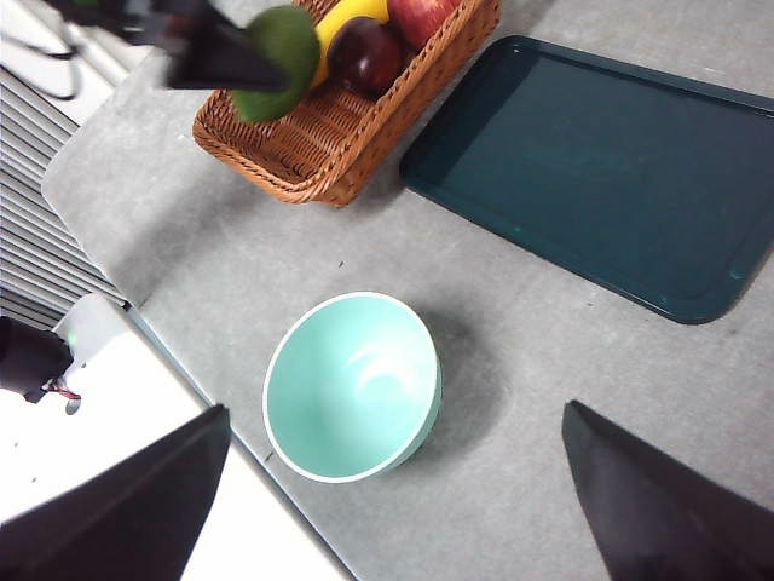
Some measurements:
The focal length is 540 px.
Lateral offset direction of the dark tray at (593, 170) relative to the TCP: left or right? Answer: I'm going with right.
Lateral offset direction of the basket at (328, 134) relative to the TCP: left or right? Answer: I'm going with left.
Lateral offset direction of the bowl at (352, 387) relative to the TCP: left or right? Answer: I'm going with left.
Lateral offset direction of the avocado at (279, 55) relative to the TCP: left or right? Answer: I'm going with left.
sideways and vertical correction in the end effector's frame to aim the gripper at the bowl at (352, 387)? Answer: The gripper should go 1.3 inches left and 5.4 inches down.
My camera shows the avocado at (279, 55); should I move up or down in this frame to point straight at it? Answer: Up, as the camera sees it.
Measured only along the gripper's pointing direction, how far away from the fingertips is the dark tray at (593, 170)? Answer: That'd be 11.5 inches.
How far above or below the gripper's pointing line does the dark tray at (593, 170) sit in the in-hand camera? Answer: A correction of 0.4 inches up.
